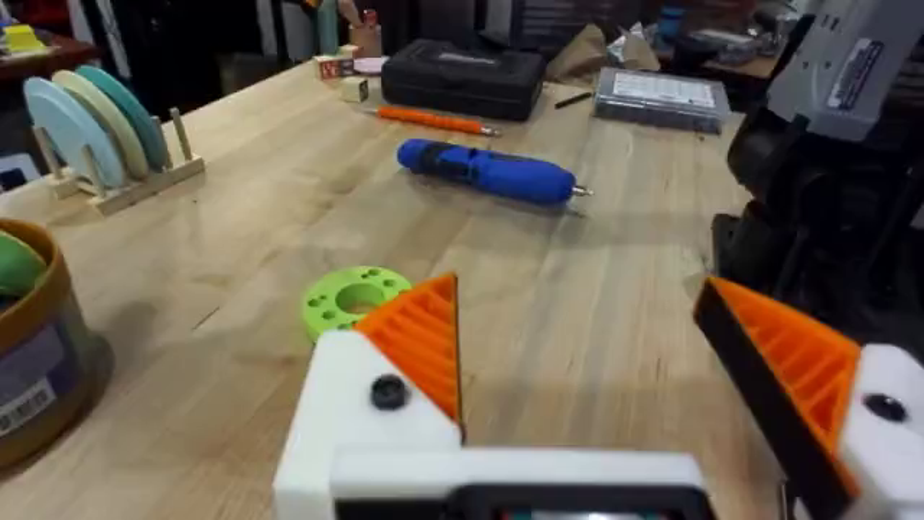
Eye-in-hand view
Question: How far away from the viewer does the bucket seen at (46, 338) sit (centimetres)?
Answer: I'd estimate 28.3 cm.

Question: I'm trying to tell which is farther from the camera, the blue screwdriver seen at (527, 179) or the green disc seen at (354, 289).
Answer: The blue screwdriver is further.

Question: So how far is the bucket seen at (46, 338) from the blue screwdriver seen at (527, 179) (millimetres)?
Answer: About 420 mm, straight-line.

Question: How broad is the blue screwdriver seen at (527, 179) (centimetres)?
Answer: roughly 4.3 cm

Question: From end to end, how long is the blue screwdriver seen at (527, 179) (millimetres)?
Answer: around 226 mm

